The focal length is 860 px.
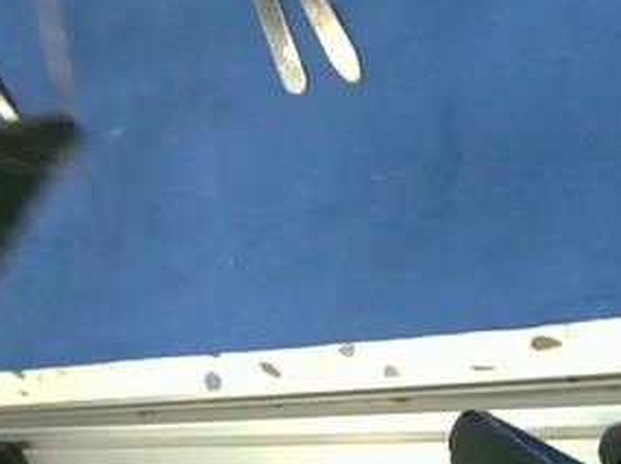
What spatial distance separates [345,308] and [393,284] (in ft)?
0.10

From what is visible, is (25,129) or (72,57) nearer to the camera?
(25,129)

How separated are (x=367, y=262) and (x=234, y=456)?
0.18 meters

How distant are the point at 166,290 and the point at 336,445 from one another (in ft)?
0.42

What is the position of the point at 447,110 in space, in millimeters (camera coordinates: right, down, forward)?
(54, -48, 357)

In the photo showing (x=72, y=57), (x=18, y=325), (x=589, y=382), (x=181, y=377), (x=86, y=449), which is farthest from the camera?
(x=86, y=449)

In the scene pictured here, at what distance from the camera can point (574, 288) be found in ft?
1.20

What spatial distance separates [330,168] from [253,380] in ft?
0.48

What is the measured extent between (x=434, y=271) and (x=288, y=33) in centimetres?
12.1

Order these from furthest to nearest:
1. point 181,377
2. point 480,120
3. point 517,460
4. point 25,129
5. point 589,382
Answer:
point 181,377 → point 589,382 → point 480,120 → point 25,129 → point 517,460

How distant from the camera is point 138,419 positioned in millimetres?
539

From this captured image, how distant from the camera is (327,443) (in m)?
0.47

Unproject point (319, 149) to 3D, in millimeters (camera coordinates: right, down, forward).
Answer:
(3, -36, 389)

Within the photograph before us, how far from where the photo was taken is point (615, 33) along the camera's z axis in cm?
31.9

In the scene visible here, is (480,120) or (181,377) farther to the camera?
(181,377)

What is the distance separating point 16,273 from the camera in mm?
515

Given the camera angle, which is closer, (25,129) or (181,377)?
(25,129)

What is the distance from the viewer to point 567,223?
356 mm

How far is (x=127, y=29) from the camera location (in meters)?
0.40

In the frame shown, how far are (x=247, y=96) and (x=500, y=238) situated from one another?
12.7cm

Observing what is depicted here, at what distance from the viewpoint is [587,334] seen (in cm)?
37.7

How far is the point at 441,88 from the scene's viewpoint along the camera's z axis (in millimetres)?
353

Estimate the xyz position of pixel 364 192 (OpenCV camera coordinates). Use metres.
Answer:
(0.023, -0.017, 0.389)
